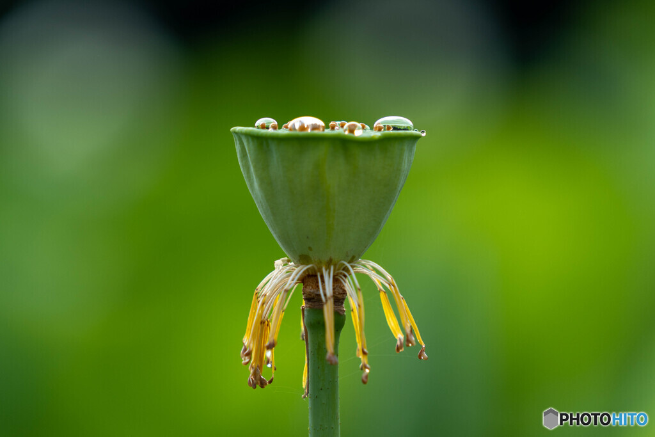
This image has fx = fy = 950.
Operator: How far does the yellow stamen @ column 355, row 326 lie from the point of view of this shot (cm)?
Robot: About 24.9 cm.
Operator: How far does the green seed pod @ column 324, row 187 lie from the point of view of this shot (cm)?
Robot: About 22.8 cm.
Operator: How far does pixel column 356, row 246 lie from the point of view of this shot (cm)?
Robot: About 24.2 cm.
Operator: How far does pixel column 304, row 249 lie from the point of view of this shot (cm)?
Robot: About 24.1 cm.
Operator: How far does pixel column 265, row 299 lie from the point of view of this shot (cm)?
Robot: About 25.1 cm.
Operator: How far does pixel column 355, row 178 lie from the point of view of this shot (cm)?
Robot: About 22.9 cm.
